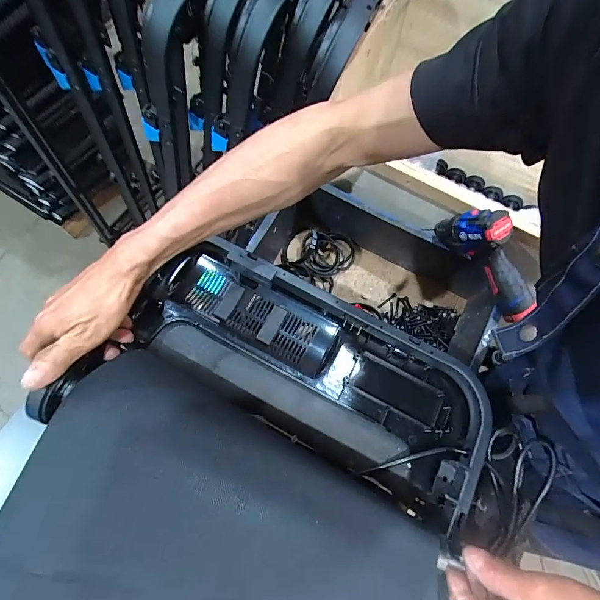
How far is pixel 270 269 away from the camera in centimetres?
47.6

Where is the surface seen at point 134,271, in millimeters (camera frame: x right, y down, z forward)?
(-153, -26, 331)

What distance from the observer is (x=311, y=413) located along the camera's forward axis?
0.46 meters

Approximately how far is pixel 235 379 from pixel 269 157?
282mm

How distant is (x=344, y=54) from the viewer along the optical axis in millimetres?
504

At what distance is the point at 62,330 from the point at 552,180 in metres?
0.43

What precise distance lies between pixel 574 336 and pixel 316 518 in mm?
293

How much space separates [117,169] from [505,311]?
982 millimetres

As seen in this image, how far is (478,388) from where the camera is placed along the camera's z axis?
0.44 meters

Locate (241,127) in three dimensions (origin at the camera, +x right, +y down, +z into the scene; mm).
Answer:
(-102, -300, 626)

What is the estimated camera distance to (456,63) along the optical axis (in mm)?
265

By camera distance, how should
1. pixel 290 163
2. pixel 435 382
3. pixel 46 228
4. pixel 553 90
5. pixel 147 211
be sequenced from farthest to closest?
pixel 46 228
pixel 147 211
pixel 435 382
pixel 290 163
pixel 553 90

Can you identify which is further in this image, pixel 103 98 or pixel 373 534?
pixel 103 98

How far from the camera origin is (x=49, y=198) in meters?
1.26

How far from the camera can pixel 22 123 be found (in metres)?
0.80

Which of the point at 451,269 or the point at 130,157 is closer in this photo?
the point at 451,269

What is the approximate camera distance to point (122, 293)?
334mm

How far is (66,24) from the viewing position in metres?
0.58

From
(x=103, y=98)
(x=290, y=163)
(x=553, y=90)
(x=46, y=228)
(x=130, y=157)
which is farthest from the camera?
(x=46, y=228)

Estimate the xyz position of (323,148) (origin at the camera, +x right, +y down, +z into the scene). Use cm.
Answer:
(2.2, -13.9, 32.9)

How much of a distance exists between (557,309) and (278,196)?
0.26 meters

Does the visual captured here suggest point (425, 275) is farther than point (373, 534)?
Yes
